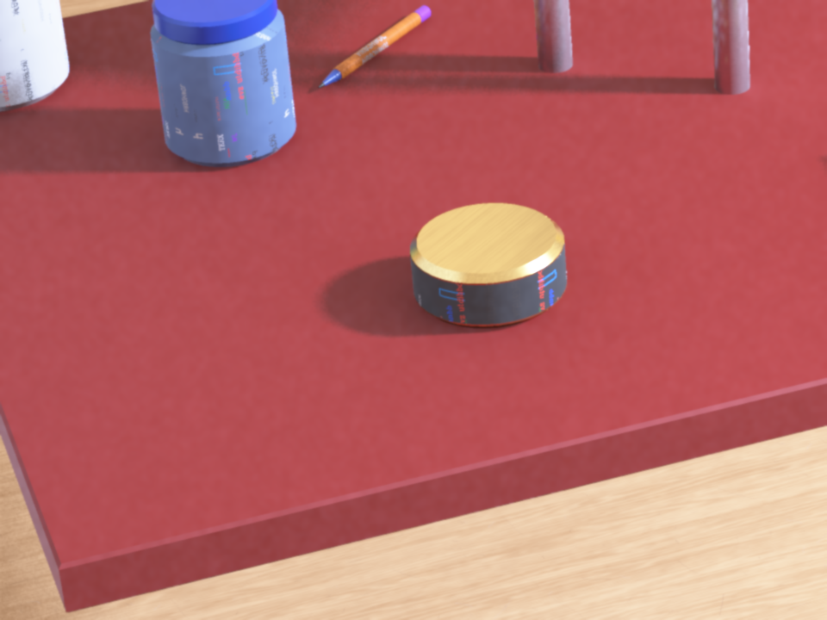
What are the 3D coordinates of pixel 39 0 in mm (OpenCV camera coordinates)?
(-233, -193, 1955)

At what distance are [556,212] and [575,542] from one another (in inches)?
35.43

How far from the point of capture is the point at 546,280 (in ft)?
5.585

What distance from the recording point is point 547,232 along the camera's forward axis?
5.648 feet

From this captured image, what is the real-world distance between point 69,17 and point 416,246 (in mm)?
465

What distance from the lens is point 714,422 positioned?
1626 mm

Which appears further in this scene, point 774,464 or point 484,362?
point 774,464

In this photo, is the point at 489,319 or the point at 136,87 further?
the point at 136,87

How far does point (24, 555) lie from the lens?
272.3 centimetres

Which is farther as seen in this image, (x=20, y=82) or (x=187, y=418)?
(x=20, y=82)

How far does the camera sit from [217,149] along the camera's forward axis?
1879 millimetres

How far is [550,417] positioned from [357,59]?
1.414 feet

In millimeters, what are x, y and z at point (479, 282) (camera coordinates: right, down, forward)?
(35, -15, 1688)

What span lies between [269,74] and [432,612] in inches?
33.05

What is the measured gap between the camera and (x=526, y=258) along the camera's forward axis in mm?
1698

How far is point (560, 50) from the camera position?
1955mm

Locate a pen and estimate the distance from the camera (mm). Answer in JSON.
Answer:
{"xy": [377, 46], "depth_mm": 2001}

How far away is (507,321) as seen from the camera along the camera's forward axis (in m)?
1.701
